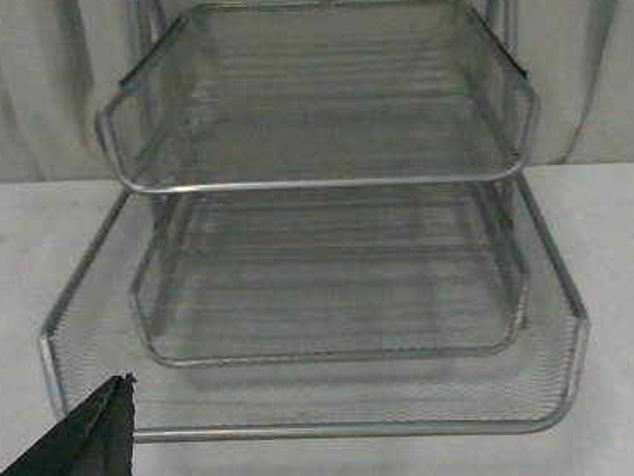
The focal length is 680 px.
[request] Estimate how far the surface at x=39, y=169 lies from the surface at x=109, y=50 in the physical scene.
[reply] 171 mm.
[request] Please report the distance between the lens and the surface at x=418, y=48.
[reply] 677 mm.
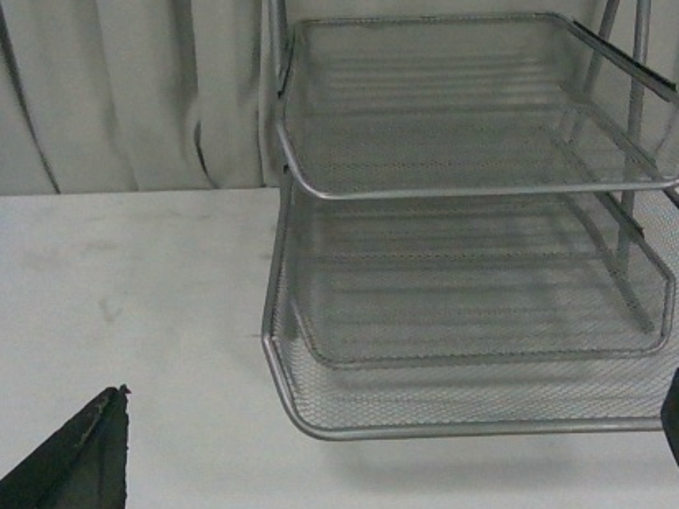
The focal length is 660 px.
[request] Estimate how far the surface at x=533, y=61 lies from the surface at x=470, y=56 in the physical scene.
[reply] 67 mm.
[request] Please report the distance between the lens and the surface at x=533, y=61.
[reply] 685 mm.
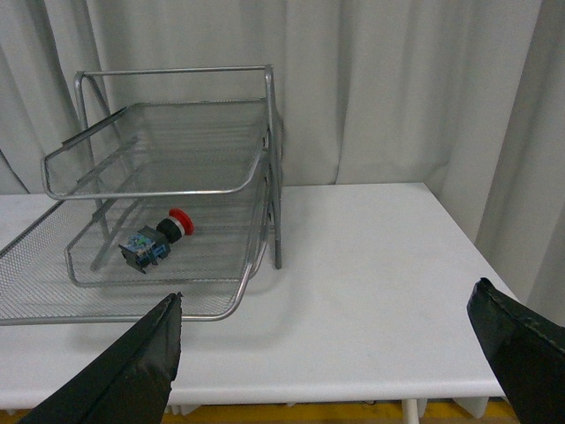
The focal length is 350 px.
[request] Estimate how far the surface at x=389, y=271 lies from the surface at x=516, y=13 in the physical scene.
[reply] 441 mm.
[request] Please report the distance between the lens and the surface at x=489, y=100.
[reply] 603 mm.
